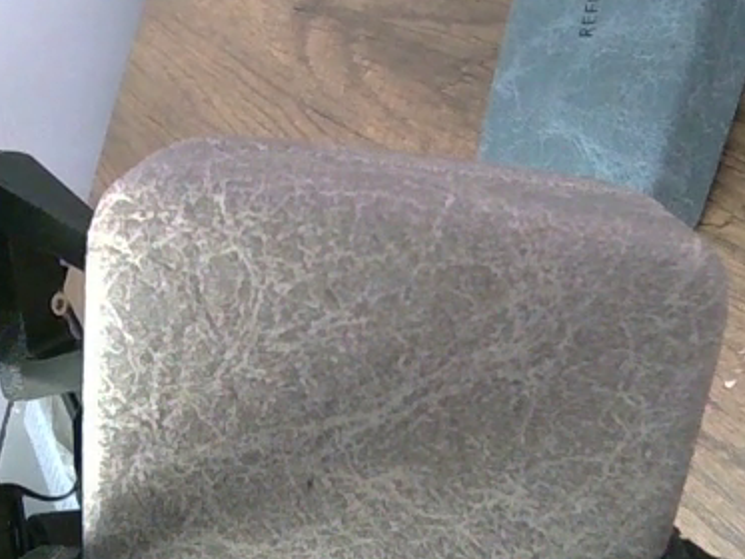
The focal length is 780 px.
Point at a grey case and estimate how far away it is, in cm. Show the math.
Pixel: (400, 386)
Opposite edges: (84, 462), (688, 462)
Apparent size = 688 - 84 = 604 px
Real size: about 6.5 cm
Distance from the camera = focal length * real size / apparent size = 780 * 6.5 / 604 = 8.4 cm
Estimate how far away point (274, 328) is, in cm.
8.0
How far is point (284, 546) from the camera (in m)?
0.086
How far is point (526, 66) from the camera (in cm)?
23.5
